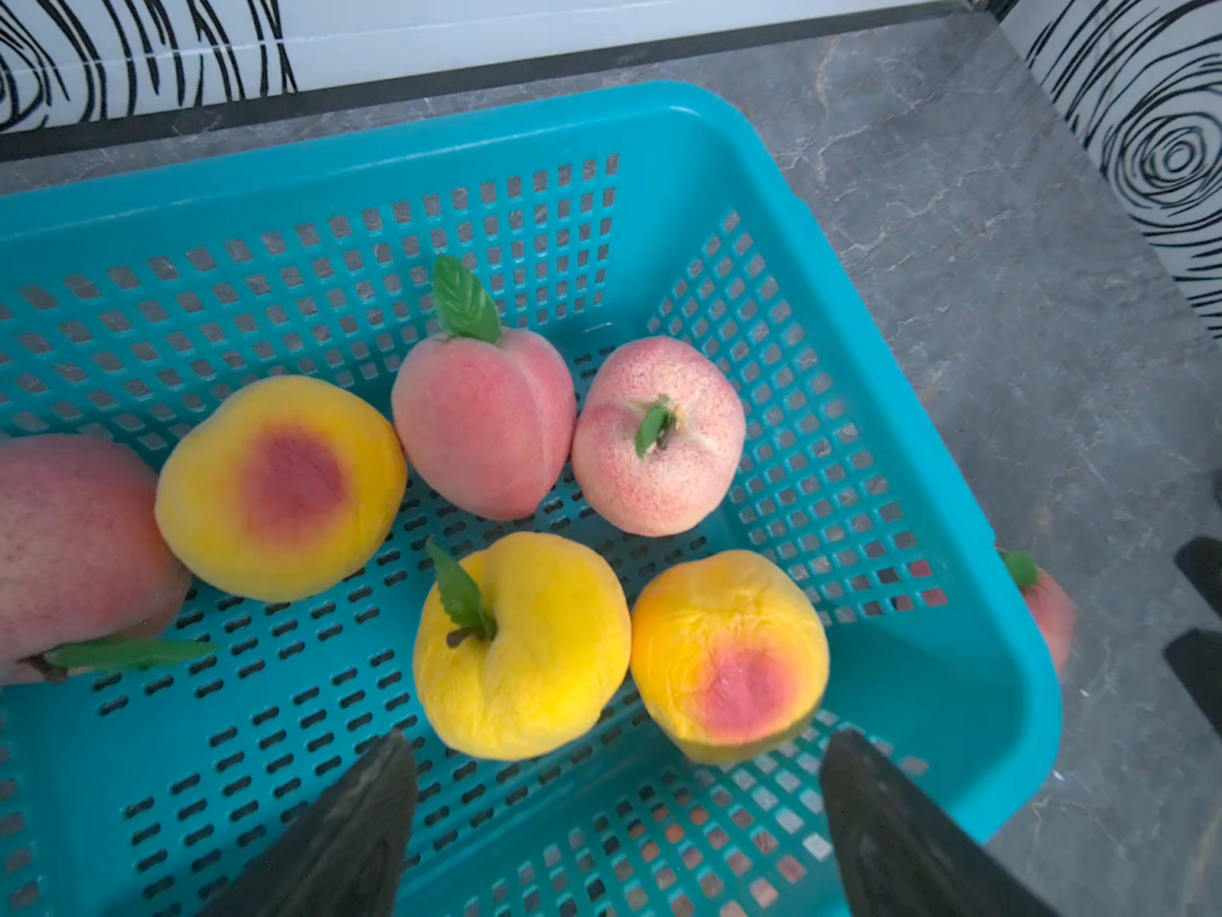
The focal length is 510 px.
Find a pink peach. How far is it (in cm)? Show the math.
Location: (654, 491)
Endpoints: (625, 530), (693, 348)
Size in pixels = √((693 - 625)² + (530 - 348)²) = 194 px
True size ≈ 7.5 cm
Depth = focal length · true size / size in pixels = 510 · 7.5 / 194 = 19.7 cm
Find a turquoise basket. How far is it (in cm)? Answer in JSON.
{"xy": [88, 306], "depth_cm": 15.8}
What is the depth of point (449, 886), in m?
0.198
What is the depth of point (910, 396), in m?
0.187
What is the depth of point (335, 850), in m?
0.068
